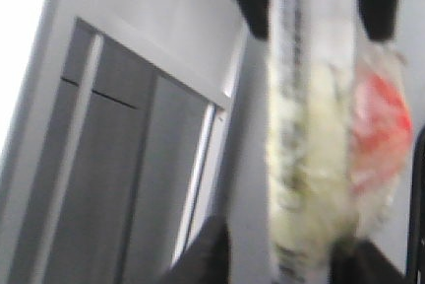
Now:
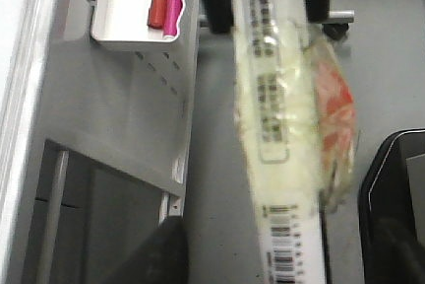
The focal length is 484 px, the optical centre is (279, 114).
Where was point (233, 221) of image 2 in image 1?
hidden
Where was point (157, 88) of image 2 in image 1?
out of view
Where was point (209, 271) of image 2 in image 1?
[253, 190]
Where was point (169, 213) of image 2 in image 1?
[213, 124]
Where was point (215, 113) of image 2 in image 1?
hidden
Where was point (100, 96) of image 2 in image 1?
out of view
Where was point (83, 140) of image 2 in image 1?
[120, 28]
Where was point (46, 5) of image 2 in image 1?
out of view
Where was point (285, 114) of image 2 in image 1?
moved
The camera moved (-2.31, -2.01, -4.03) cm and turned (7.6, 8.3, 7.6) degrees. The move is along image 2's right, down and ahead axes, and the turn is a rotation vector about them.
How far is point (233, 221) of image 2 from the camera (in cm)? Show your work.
Same point in image 1: hidden, so can't triangulate
Estimated depth ≈ 108.7 cm
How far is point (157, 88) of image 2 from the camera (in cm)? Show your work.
Same point in image 1: out of view, so can't triangulate
Estimated depth ≈ 63.4 cm
